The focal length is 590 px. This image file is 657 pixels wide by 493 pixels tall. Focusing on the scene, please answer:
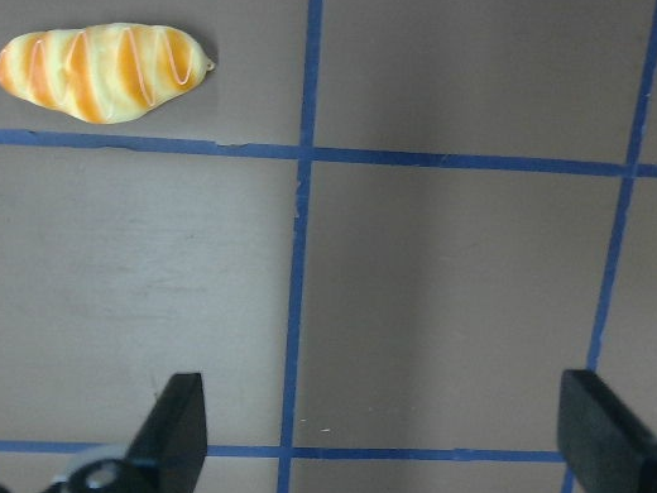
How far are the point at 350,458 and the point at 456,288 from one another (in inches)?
6.51

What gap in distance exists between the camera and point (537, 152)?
0.43m

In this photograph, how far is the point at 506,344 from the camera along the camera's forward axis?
0.46m

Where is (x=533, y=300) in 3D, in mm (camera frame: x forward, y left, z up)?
(455, -159, -42)

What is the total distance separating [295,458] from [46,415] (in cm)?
19.8

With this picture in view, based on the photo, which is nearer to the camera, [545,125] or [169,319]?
[545,125]

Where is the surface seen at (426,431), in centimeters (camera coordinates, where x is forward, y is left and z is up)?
(48.1, -8.0, -15.1)

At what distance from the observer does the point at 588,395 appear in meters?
0.13

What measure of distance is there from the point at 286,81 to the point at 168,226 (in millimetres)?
134

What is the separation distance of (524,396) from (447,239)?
0.488ft

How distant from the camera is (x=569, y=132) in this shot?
423 mm

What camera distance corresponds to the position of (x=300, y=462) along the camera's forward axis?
1.586 ft

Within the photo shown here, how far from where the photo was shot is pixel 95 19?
0.39m

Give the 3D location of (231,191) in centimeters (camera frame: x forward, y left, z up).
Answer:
(42.6, 6.9, 4.0)

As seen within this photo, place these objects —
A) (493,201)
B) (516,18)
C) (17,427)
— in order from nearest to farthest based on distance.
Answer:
1. (516,18)
2. (493,201)
3. (17,427)

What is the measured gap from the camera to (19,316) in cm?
44.4

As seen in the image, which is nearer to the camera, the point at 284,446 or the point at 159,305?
the point at 159,305

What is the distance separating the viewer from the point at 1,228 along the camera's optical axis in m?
0.43

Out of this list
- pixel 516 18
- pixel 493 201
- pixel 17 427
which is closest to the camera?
pixel 516 18

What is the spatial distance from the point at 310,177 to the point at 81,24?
7.20 inches

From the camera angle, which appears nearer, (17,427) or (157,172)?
(157,172)

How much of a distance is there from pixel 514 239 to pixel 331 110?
16.7cm

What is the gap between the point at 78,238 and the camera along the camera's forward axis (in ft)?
1.41
